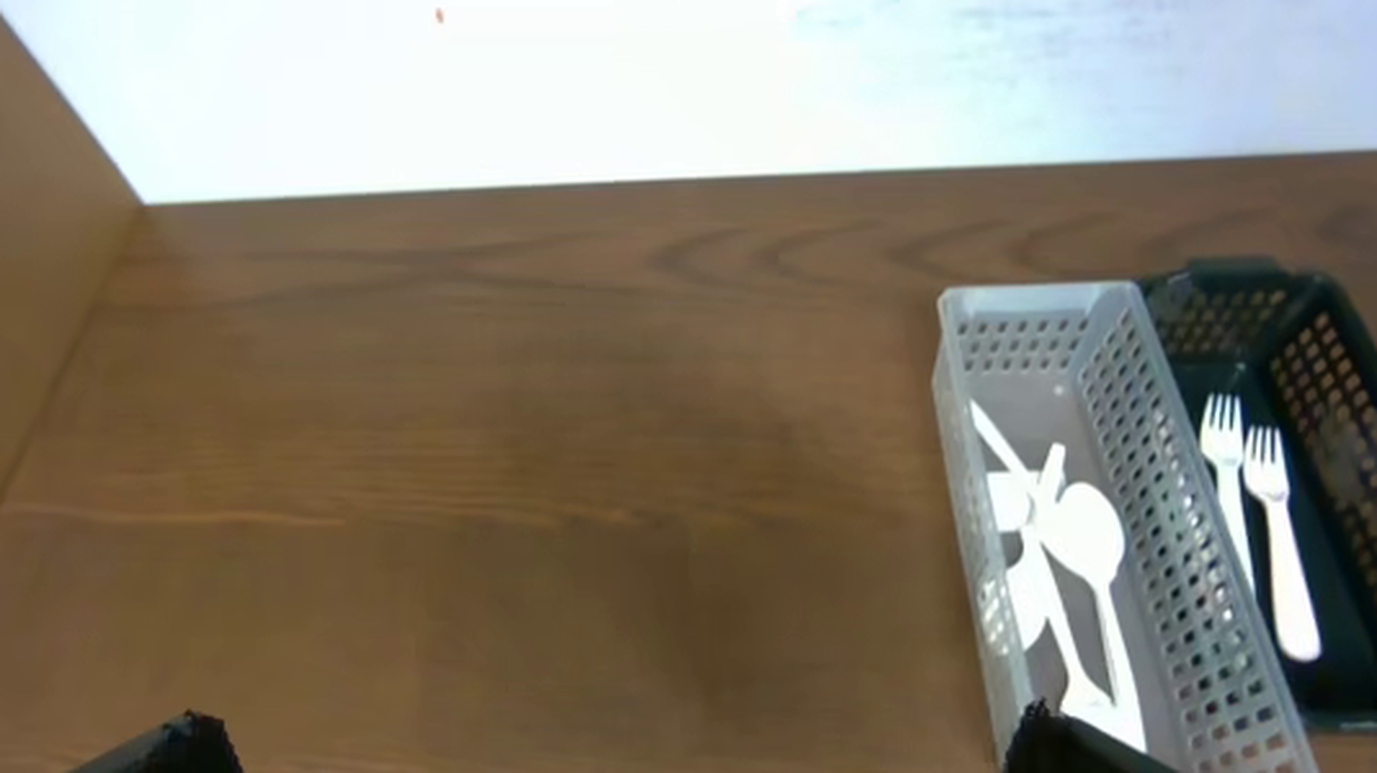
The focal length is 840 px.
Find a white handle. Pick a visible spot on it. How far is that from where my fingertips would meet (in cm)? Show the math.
Where the fingertips would meet: pixel (606, 762), depth ≈ 9.5 cm
White handle: pixel (1290, 591), depth ≈ 50.5 cm
Forward = object depth - fingertip depth = 50.5 - 9.5 = 41.0 cm
Right of the fingertips ≈ 41.3 cm
Down from the fingertips ≈ 4.3 cm
Total distance = sqrt(forward^2 + right^2 + down^2) = sqrt(41.0^2 + 41.3^2 + 4.3^2) = 58.4 cm
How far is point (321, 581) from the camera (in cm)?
59.6
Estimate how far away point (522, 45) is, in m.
0.650
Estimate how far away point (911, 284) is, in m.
0.673
